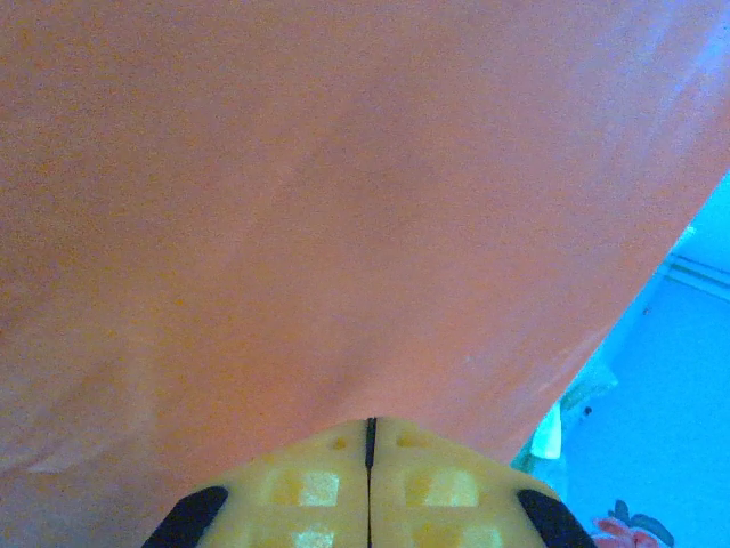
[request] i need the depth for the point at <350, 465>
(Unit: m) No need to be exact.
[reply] 0.07
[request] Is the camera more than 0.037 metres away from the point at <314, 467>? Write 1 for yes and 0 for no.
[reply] 1
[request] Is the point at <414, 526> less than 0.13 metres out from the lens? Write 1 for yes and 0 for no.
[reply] 1
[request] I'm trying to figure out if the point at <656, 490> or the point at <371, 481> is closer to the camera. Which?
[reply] point at <371, 481>
